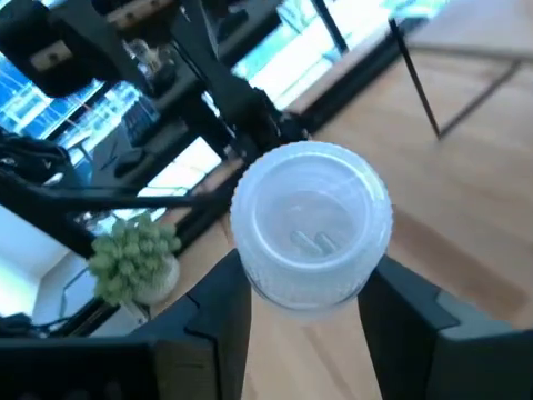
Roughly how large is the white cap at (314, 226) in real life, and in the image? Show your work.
True span ≈ 3.7 cm
Edge pixels: (286, 146), (341, 303)
Apparent span = √((341 - 286)² + (303 - 146)²) = 166 px
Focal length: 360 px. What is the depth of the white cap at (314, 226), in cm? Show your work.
Distance from the camera = focal length × true span / apparent span = 360 × 3.7 / 166 = 8.0 cm
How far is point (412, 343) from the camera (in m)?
0.067
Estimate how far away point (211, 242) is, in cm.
64.5
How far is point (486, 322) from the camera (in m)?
0.063
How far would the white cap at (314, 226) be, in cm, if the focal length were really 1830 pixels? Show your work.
Distance from the camera = focal length × true span / apparent span = 1830 × 3.7 / 166 = 40.8 cm
